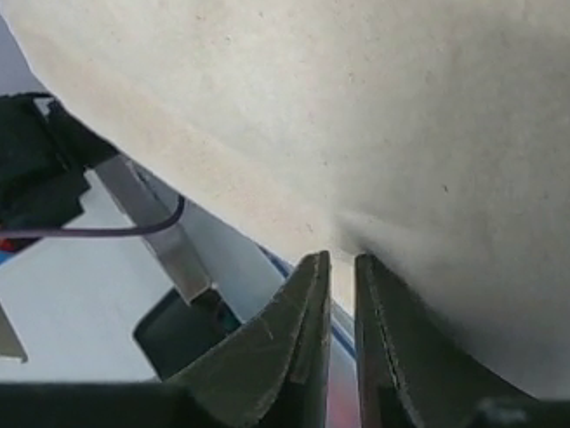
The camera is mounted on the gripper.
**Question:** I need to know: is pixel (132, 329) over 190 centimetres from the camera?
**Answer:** yes

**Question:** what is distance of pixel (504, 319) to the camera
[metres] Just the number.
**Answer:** 0.131

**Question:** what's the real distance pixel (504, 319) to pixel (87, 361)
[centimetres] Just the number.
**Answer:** 263.5

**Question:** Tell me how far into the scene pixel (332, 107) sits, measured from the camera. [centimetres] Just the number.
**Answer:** 14.1

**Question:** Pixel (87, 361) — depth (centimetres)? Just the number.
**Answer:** 260.1

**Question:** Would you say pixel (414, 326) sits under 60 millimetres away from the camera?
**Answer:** no

